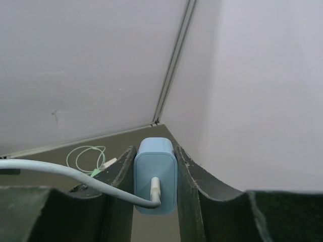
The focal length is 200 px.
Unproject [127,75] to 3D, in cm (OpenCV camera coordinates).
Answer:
(-13.2, -18.5, 78.0)

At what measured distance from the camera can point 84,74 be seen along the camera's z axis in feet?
2.24

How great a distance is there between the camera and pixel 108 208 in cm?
6.0

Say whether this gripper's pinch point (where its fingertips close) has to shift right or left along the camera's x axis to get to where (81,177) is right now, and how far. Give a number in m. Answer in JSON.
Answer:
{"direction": "left", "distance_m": 0.025}

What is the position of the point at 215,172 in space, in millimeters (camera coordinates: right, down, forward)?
(211, 196, 773)

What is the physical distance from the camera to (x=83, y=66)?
2.170ft

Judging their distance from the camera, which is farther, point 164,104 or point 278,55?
point 164,104

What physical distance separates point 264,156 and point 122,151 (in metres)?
0.53

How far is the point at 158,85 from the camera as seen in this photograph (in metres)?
0.90

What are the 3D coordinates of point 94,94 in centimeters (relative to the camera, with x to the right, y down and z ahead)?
(-25.9, -10.7, 76.6)

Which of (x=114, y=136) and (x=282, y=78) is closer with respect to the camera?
(x=282, y=78)

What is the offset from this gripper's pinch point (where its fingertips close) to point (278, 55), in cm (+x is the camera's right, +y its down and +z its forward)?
(30.0, -18.9, 34.5)

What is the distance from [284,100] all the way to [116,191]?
0.55 meters

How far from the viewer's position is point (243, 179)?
26.11 inches

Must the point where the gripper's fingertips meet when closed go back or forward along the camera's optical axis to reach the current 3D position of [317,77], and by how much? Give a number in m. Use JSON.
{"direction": "forward", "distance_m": 0.286}

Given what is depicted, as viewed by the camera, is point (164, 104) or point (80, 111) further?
point (164, 104)

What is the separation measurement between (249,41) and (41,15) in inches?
22.25

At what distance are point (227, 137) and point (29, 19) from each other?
26.62 inches

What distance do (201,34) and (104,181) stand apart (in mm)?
716

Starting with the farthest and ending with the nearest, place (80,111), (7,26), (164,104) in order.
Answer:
1. (164,104)
2. (80,111)
3. (7,26)

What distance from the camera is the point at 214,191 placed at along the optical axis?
69 millimetres

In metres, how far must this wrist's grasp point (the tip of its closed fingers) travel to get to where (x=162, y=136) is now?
0.80

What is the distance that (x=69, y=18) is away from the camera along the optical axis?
54.6 centimetres

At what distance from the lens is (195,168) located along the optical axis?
0.320 feet

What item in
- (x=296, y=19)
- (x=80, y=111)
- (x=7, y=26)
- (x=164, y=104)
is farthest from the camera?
(x=164, y=104)

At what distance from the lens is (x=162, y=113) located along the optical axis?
1.01 metres

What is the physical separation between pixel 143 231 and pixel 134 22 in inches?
26.55
